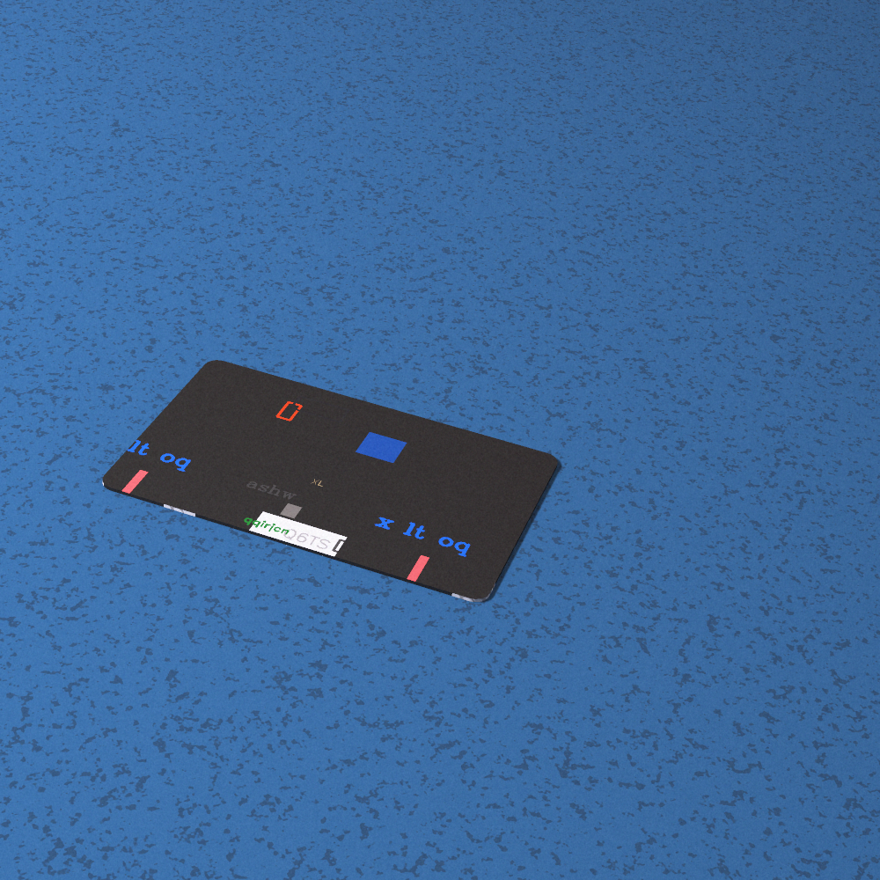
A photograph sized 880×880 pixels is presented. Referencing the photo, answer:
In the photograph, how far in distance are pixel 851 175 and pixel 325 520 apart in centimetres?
23.7

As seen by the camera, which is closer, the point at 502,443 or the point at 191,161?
the point at 502,443

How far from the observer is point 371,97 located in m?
0.520

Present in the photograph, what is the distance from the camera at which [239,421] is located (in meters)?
0.374

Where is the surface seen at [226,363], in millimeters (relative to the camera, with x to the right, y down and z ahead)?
(-50, -18, 392)

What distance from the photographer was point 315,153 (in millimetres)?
485

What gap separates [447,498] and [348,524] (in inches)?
0.93

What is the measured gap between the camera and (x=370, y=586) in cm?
33.4

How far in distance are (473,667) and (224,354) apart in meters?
0.116

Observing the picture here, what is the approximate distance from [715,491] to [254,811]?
0.447 ft

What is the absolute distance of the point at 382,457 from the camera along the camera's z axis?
0.368m

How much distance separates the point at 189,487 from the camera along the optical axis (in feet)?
1.158

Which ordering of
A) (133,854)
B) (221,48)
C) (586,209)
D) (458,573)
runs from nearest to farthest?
(133,854) → (458,573) → (586,209) → (221,48)

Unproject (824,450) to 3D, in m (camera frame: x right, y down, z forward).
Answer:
(0.089, 0.002, 0.388)

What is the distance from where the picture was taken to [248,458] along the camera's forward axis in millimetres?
363

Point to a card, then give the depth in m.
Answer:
(338,478), 0.361 m

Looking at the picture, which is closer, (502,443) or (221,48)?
(502,443)

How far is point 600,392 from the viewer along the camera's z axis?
0.398 meters
